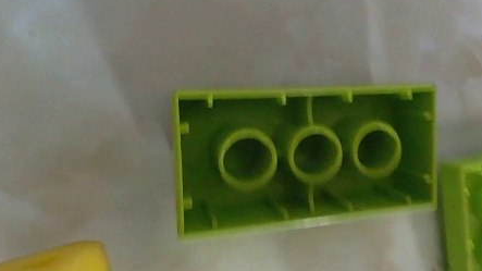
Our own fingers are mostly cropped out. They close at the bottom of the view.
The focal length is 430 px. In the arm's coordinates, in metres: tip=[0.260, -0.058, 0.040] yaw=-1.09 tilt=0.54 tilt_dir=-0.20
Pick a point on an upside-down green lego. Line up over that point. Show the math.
Upside-down green lego: pixel (307, 159)
Going straight down, the gripper lands at: (267, 228)
Offset right in the image ≈ 0.005 m
Offset up in the image ≈ 0.021 m
Image right, in the arm's axes = (cos(yaw), sin(yaw)) = (cos(-1.09), sin(-1.09)) = (0.462, -0.887)
Image up, in the arm's axes = (-sin(yaw), cos(yaw)) = (0.887, 0.462)
Move = offset right × image right + offset up × image up = 0.005 × (0.462, -0.887) + 0.021 × (0.887, 0.462) = (0.021, 0.005) m
Target = tip + move = (0.260, -0.058) + (0.021, 0.005) = (0.281, -0.053) m
Distance to move = √(0.021² + 0.005²) = 0.022 m
Lined up already (within 0.02 m)? 0.022 ≥ 0.02, so no
